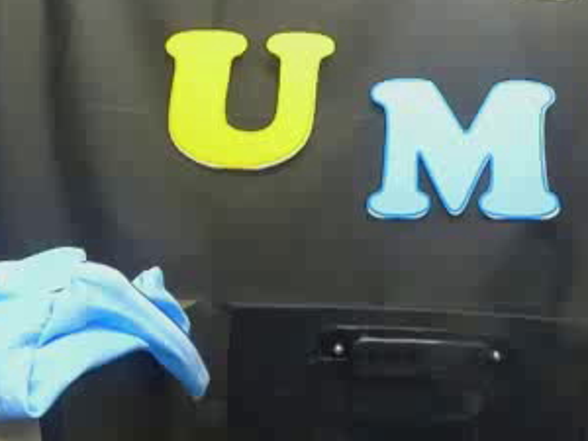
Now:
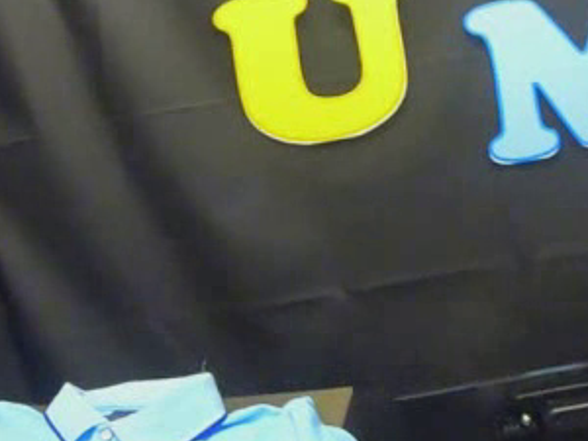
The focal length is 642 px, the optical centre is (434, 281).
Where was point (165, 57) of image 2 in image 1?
[118, 65]
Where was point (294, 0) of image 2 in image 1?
[237, 44]
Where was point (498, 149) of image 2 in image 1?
[375, 203]
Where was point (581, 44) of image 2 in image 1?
[466, 125]
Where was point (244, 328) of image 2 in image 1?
hidden
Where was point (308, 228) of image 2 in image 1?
[190, 239]
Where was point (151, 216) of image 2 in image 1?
[59, 198]
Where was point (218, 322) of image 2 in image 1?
hidden
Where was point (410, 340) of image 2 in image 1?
hidden
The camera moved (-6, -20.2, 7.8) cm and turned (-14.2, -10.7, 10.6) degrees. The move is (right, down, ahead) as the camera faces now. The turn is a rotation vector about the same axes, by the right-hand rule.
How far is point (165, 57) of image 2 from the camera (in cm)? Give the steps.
Same point in image 1: (118, 65)
Lens distortion: too large to triangulate
Depth by eye ≈ 96.0 cm
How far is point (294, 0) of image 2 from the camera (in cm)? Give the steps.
Same point in image 1: (237, 44)
Lens distortion: too large to triangulate
Depth by eye ≈ 96.4 cm
